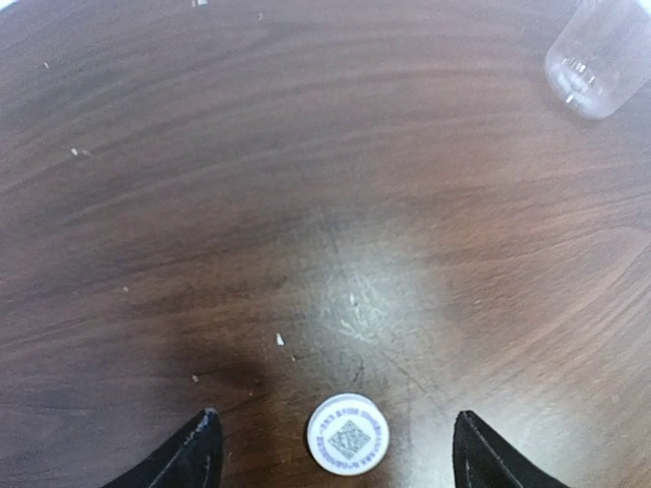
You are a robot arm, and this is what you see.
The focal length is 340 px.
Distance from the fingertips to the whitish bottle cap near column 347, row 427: 1.2 inches.
